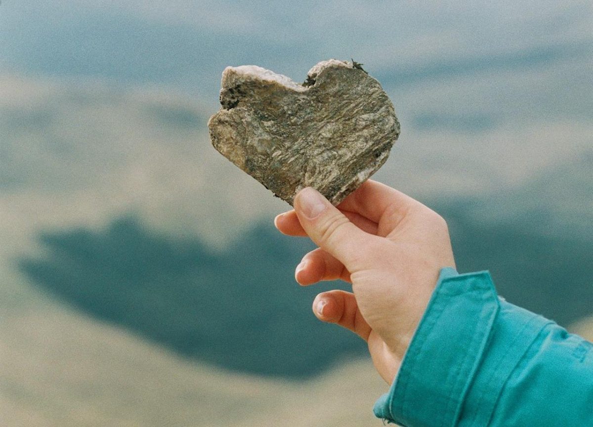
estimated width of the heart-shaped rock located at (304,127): 11.0 centimeters
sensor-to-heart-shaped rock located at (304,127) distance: 50.5 centimeters
